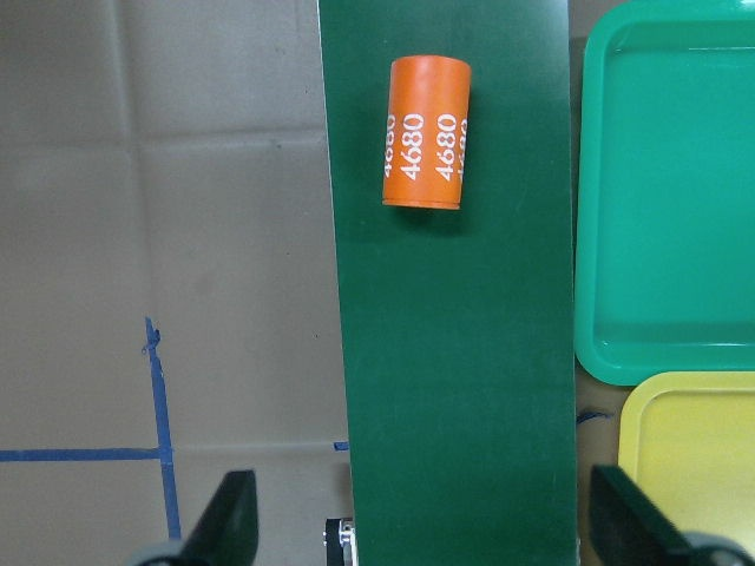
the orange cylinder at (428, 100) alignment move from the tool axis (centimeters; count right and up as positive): 1.4, 14.5
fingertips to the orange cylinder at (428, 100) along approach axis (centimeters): 15.4
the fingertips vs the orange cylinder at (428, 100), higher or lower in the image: lower
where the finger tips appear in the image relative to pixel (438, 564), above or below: above
